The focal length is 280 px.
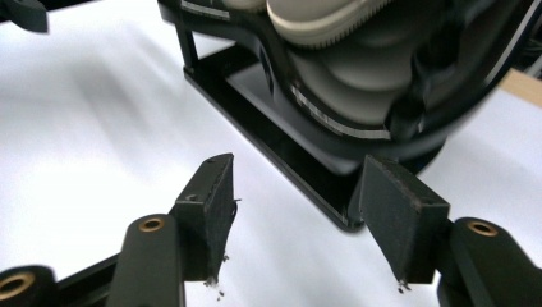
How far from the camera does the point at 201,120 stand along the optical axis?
0.291 m

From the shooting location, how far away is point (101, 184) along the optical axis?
24.3cm

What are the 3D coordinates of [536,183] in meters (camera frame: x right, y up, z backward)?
(0.233, -0.027, -0.243)

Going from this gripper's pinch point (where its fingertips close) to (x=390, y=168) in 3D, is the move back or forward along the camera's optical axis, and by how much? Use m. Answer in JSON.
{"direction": "back", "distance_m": 0.024}

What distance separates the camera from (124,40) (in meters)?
0.390

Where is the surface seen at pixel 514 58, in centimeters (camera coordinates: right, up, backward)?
(12.1, 4.7, -13.7)

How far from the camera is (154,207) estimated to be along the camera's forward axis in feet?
0.751

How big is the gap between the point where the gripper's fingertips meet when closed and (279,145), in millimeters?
142

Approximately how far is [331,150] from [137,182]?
17.9 cm

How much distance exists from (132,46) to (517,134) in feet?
1.536

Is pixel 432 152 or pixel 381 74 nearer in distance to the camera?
pixel 381 74

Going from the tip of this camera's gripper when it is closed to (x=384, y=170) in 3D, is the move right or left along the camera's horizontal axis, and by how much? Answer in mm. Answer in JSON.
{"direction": "right", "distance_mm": 27}

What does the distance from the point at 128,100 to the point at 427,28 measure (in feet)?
0.964

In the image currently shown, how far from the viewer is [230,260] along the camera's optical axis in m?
0.202

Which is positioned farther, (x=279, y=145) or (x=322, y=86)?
(x=279, y=145)

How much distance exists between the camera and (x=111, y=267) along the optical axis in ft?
0.216

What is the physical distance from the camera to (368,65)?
0.166 meters

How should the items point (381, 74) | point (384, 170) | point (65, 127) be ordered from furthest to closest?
1. point (65, 127)
2. point (381, 74)
3. point (384, 170)

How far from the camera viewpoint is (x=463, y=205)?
229 millimetres

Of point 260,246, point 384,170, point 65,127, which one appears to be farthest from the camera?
point 65,127

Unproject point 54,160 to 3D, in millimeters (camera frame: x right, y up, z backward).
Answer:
(-204, -7, -260)

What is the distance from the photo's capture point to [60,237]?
0.700 ft

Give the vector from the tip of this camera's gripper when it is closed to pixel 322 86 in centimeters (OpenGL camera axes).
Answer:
(2.1, 4.5, -4.9)

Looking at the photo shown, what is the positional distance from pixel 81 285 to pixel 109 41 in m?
0.420

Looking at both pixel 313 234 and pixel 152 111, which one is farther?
pixel 152 111

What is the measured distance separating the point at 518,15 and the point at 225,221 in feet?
0.579

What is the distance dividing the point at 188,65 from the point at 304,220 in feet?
0.734
